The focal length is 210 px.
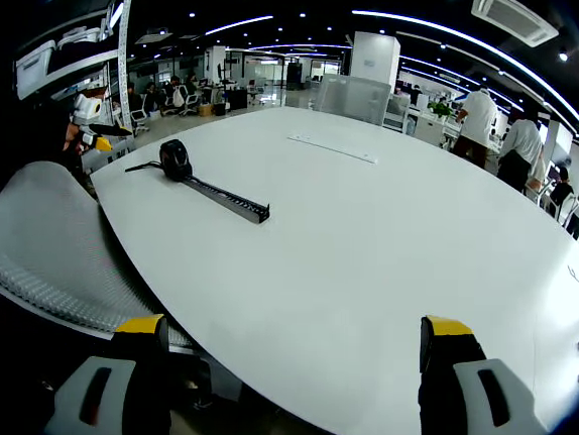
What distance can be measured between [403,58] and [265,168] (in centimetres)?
711.6

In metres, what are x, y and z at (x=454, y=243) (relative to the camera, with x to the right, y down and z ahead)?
(0.327, 0.051, 0.330)

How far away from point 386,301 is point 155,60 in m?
7.510

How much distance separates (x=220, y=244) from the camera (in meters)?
0.300

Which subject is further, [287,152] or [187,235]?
[287,152]

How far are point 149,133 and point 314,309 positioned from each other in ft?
14.077

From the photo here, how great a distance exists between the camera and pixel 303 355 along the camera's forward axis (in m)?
0.184

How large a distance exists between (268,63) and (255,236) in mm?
6890

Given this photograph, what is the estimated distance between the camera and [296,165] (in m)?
0.534

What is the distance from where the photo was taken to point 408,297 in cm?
24.2

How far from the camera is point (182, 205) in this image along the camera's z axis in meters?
0.370

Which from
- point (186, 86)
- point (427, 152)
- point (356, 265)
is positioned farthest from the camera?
point (186, 86)

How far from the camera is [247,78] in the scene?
206.74 inches

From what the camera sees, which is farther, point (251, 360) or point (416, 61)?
point (416, 61)

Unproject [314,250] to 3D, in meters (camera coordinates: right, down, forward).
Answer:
(0.036, 0.048, 0.303)

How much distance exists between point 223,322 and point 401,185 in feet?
1.666

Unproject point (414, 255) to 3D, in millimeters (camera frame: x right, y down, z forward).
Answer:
(203, 62, 303)

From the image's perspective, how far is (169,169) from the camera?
1.371ft

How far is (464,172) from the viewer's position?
2.310 ft

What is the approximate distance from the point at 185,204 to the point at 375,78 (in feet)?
18.005

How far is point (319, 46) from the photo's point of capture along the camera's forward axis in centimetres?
491.5

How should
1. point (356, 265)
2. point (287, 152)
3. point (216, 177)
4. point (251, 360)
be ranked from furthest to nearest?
point (287, 152), point (216, 177), point (356, 265), point (251, 360)

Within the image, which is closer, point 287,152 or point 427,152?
point 287,152
